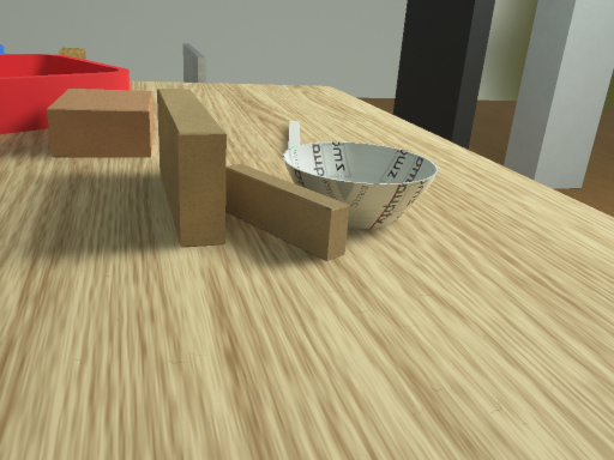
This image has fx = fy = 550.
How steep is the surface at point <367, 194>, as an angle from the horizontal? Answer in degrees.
65 deg
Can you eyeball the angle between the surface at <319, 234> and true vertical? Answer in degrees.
0 deg
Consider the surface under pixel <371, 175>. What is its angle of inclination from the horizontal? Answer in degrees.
57 deg
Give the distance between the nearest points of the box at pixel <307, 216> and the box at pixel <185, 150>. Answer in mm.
7 millimeters
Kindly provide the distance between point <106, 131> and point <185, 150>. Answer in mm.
169 millimeters
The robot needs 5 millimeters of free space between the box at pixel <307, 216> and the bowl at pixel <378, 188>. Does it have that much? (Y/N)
Y
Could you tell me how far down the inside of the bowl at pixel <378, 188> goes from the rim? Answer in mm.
27 millimeters
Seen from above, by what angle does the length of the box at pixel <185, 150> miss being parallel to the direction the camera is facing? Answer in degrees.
20 deg
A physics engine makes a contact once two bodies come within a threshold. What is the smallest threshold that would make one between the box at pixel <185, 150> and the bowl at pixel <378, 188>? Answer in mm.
39 millimeters
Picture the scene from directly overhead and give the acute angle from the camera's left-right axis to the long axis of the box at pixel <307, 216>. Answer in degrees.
46 deg
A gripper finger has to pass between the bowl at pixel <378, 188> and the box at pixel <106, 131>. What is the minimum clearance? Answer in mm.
122 millimeters
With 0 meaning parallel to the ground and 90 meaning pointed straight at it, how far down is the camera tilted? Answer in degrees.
22 deg
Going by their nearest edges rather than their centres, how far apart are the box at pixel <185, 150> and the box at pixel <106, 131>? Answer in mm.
36 millimeters
